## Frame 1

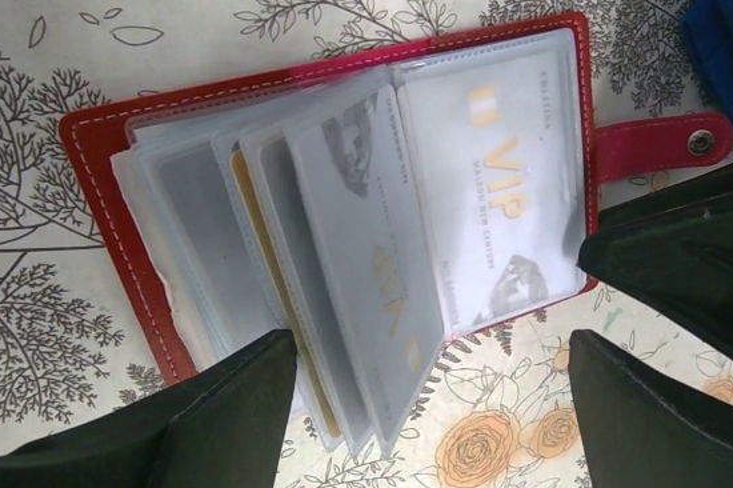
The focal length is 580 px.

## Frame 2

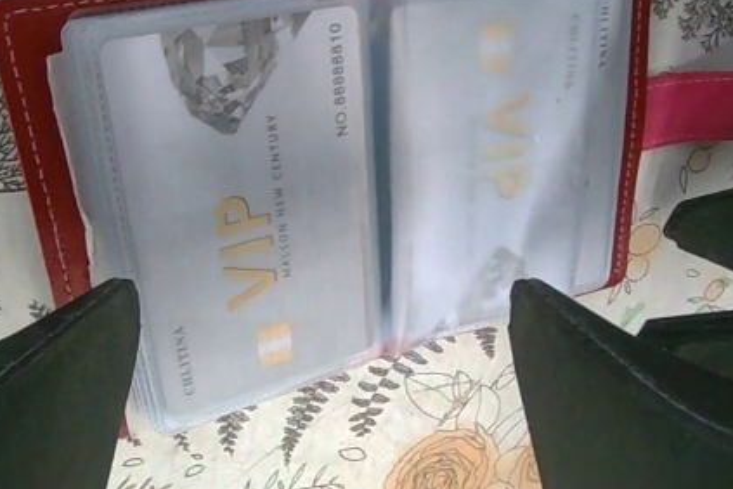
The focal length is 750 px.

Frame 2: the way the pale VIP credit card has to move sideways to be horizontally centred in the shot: right.
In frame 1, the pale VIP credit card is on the right.
